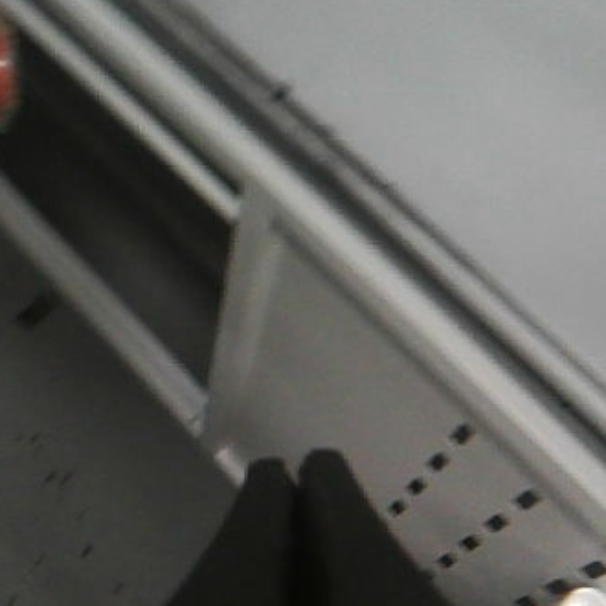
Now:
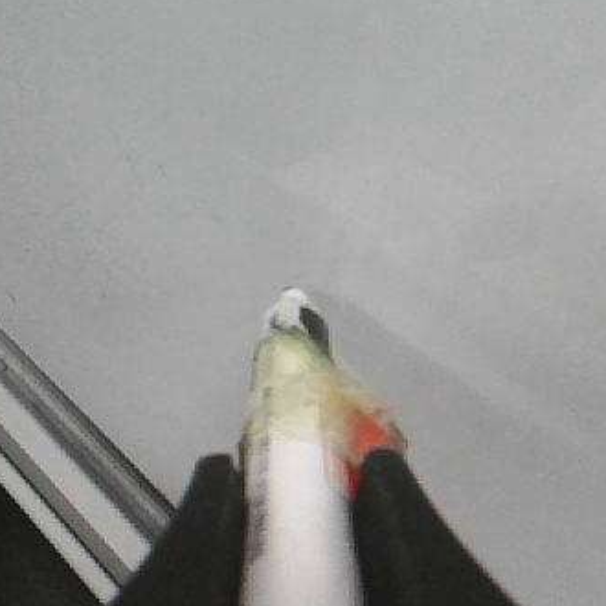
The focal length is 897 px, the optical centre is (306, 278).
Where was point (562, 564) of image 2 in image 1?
out of view
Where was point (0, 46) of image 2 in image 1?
out of view
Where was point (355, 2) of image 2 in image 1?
out of view
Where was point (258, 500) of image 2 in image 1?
moved
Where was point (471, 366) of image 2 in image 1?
out of view
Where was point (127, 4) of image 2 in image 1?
out of view
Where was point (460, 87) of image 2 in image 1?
out of view
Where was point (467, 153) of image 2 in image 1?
out of view
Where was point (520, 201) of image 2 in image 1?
out of view
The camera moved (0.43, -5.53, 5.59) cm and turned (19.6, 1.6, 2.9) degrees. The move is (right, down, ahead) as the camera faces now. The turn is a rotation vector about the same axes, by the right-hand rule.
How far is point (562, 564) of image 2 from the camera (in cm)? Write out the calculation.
Match in image 1: out of view, so can't triangulate
Depth by eye ~ 19.6 cm
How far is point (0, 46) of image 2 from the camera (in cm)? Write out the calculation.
Match in image 1: out of view, so can't triangulate
Depth by eye ~ 29.5 cm
